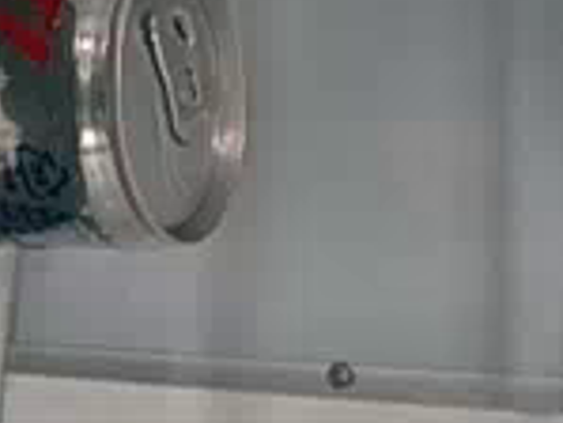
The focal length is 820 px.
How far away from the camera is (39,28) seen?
122 millimetres

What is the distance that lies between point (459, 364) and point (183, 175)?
0.167m

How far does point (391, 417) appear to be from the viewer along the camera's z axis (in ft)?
0.859

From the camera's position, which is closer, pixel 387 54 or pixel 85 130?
pixel 85 130

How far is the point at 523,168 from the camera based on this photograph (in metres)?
0.276

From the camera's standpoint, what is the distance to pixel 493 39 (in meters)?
0.282

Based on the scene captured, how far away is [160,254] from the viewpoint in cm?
31.0

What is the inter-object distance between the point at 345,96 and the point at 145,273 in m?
0.100

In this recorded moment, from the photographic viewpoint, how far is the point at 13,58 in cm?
12.3

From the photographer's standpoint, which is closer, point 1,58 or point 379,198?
point 1,58

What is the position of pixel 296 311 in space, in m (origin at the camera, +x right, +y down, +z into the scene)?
(0.005, 0.035, 0.294)

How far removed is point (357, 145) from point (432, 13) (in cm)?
5.4

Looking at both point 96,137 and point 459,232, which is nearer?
point 96,137

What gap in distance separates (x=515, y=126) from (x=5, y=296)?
0.193m

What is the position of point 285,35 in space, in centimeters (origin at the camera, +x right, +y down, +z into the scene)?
(0.1, -6.6, 30.3)

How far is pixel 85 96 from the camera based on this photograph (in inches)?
4.71

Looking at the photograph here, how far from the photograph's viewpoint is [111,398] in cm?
29.1

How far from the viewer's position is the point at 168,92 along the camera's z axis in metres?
0.135

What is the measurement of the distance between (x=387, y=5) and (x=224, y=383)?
0.485ft

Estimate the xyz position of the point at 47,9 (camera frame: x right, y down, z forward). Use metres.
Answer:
(-0.036, -0.031, 0.123)

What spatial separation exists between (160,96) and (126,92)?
1.1 cm
